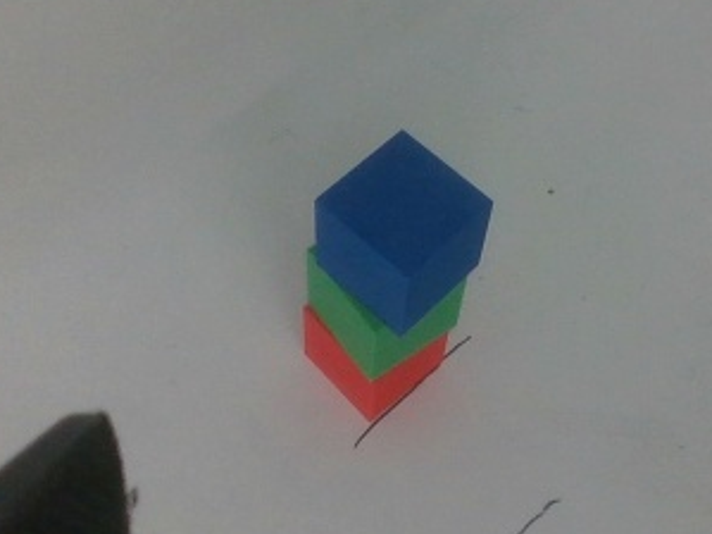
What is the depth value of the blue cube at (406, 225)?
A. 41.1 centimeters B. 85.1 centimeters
A
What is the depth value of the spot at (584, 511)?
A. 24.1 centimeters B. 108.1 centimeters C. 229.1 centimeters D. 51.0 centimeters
D
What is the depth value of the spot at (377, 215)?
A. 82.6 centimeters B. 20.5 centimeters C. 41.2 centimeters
C
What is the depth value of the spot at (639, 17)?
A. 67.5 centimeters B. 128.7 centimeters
A
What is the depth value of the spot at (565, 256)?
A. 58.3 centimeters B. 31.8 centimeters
A
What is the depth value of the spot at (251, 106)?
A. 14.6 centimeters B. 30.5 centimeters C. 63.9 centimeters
C
